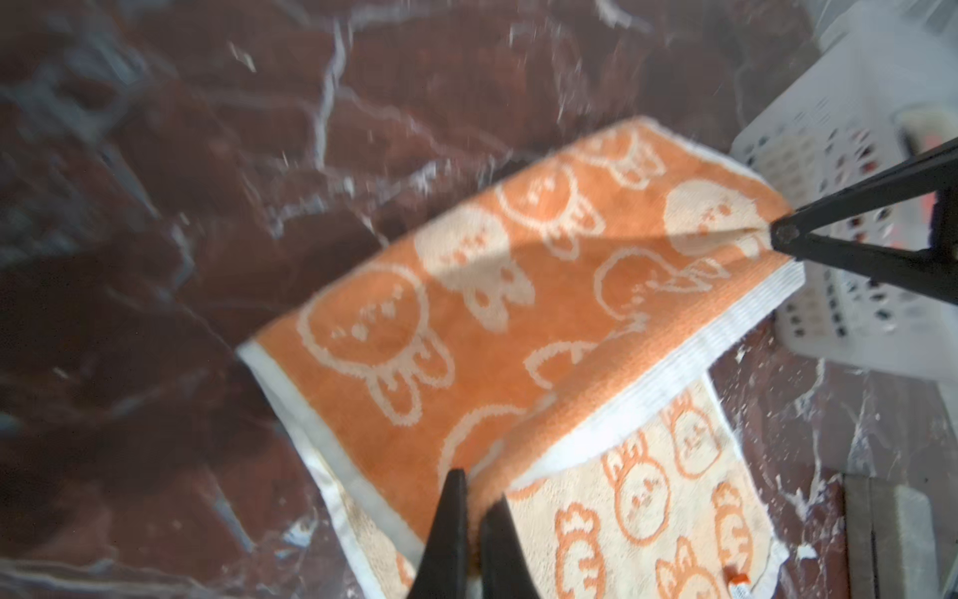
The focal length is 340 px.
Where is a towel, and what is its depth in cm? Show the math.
Position in the image: (520, 331)
Endpoints: (466, 201), (612, 446)
Size in pixels = sqrt((612 - 466)^2 + (446 - 201)^2) = 285 px
Physical size: about 12.2 cm
Depth = focal length * physical size / size in pixels = 340 * 12.2 / 285 = 14.6 cm
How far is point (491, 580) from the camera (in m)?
0.060
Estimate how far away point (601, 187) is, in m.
0.197
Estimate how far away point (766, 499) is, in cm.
26.5
